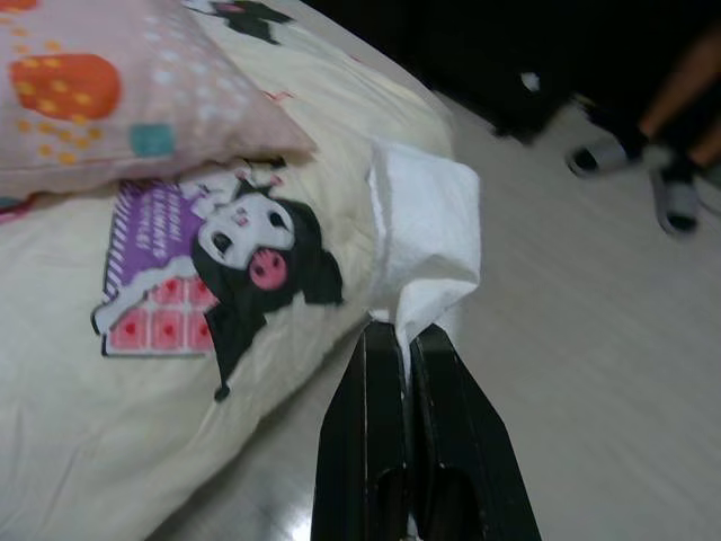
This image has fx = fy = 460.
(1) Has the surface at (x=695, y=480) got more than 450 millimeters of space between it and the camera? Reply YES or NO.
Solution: YES
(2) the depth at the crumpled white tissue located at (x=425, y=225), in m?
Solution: 0.103 meters
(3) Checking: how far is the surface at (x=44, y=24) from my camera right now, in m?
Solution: 0.382 meters
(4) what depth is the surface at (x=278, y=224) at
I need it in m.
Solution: 0.485 meters
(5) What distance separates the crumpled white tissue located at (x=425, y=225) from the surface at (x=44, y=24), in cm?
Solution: 44.1 centimeters
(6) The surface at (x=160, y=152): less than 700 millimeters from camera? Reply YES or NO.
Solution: YES
